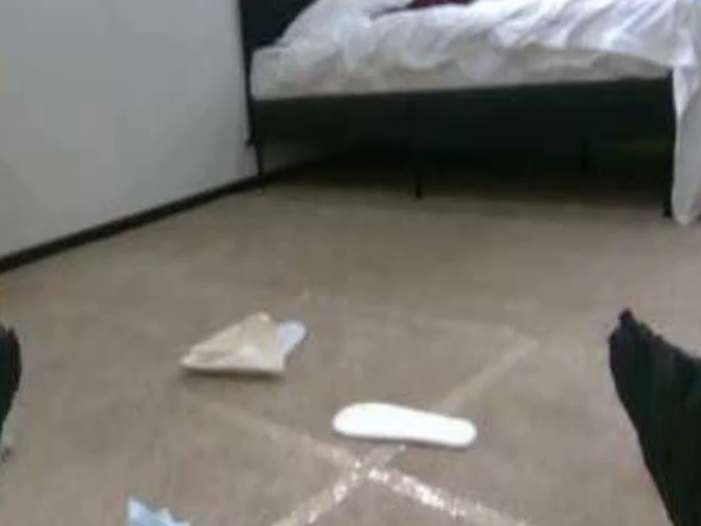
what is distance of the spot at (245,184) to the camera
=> 11.9 ft
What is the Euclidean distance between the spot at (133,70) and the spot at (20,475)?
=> 6.8 ft
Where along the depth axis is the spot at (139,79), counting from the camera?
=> 10.3 ft
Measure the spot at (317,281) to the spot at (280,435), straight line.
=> 2.9 ft
